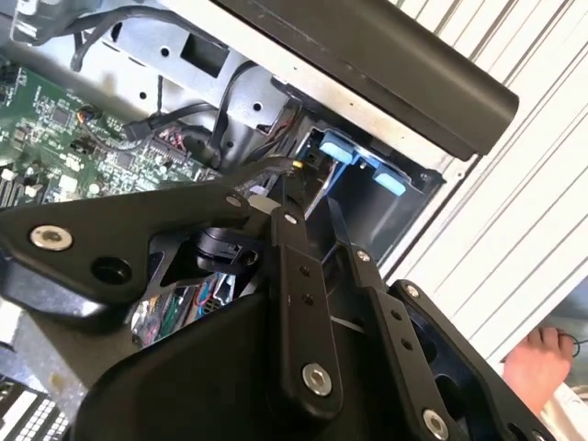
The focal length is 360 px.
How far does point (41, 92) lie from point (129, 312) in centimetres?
30.6

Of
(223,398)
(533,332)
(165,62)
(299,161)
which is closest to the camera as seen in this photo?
(223,398)

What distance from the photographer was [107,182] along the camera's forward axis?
318 millimetres

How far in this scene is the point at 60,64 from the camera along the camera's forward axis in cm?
29.3

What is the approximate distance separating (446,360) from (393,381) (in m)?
0.034

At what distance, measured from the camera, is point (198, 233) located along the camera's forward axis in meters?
0.099

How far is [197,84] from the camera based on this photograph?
0.217m

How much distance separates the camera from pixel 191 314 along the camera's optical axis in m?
0.282

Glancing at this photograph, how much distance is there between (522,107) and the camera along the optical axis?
327 mm

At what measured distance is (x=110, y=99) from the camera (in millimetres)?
304

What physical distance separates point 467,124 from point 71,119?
298 millimetres

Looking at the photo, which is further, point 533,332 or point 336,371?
point 533,332

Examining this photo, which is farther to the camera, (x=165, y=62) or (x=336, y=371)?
(x=165, y=62)

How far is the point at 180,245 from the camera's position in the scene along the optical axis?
101 mm

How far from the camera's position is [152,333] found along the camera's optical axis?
290mm

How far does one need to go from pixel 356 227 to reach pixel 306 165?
0.297 feet

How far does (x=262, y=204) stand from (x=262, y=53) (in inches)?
2.58

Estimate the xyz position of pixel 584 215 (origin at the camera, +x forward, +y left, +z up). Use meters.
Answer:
(0.366, -0.297, 0.004)

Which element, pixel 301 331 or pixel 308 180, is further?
pixel 308 180

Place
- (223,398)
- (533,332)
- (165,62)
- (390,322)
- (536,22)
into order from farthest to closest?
(533,332)
(536,22)
(165,62)
(390,322)
(223,398)

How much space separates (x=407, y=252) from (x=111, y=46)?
203mm

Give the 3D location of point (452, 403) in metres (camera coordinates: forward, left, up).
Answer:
(0.092, -0.041, -0.047)

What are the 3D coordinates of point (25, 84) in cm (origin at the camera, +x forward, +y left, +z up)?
(28.7, 21.4, 10.8)
